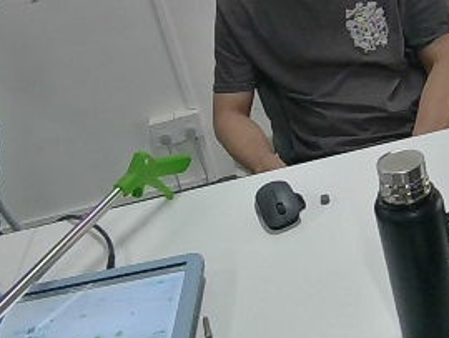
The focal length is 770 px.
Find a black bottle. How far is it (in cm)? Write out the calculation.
Pixel: (411, 217)
Edges: (385, 257), (447, 246)
Size in the image = √((447 - 385)² + (257 - 246)²) = 63 px
Real size ≈ 6.4 cm
Distance = focal length × real size / size in the image = 770 × 6.4 / 63 = 78.2 cm
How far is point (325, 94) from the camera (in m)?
1.574
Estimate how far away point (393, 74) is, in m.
1.553
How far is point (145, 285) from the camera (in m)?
1.022
